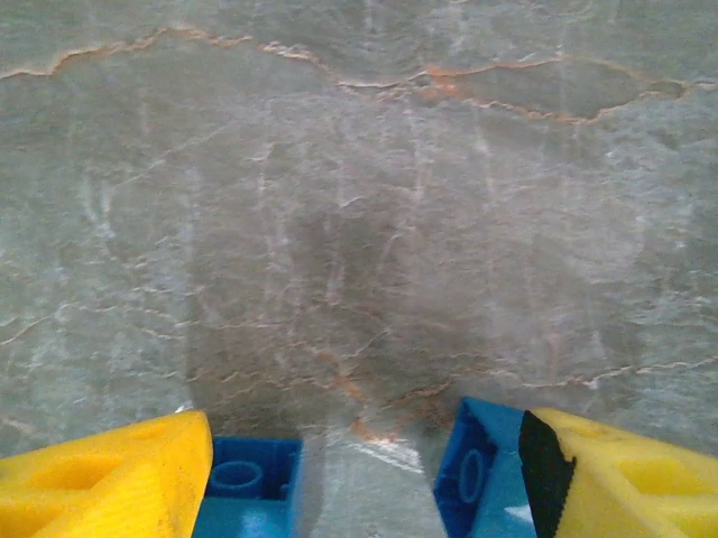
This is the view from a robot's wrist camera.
Q: Find the depth of the spot at <122, 367>.
A: about 0.125 meters
Q: Measure the blue brick at <249, 482> to the spot at <460, 44>, straight line.
A: about 0.130 meters
Q: What depth would a depth sensor at the camera report for the spot at <599, 249>?
A: about 0.126 meters
Q: Say the depth of the spot at <460, 44>.
A: about 0.122 meters
Q: The blue brick at <249, 482> is less than 0.3 meters from camera, true? Return a boolean.
A: true
Q: How much distance separates the camera from the spot at <198, 241>?
A: about 0.124 meters
Q: For this image, determine the depth of the spot at <645, 204>.
A: about 0.126 meters
